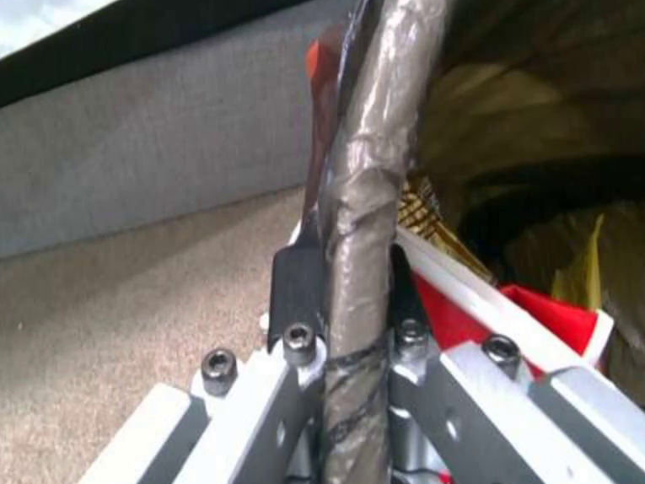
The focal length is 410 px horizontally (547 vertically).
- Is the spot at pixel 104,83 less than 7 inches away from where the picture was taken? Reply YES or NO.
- NO
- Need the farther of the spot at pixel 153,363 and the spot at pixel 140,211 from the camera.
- The spot at pixel 140,211
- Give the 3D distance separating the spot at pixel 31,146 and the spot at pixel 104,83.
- Approximately 4.1 inches
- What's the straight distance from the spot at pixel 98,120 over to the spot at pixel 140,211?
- Approximately 4.5 inches
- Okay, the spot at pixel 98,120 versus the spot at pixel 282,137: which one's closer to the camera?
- The spot at pixel 98,120
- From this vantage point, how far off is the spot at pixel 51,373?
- Approximately 17.0 inches
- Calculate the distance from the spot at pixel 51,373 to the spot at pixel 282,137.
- Approximately 13.2 inches
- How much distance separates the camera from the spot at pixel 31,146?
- Approximately 16.8 inches
